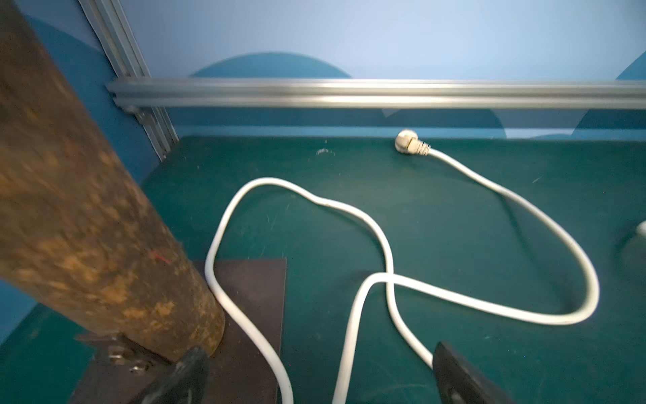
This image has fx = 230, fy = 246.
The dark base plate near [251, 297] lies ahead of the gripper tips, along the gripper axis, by 8.3 cm.
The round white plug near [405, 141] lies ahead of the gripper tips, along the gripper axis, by 28.3 cm.
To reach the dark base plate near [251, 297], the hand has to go left.
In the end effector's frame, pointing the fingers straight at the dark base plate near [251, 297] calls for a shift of 5.8 cm left and 5.7 cm down.
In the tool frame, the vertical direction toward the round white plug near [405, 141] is up.
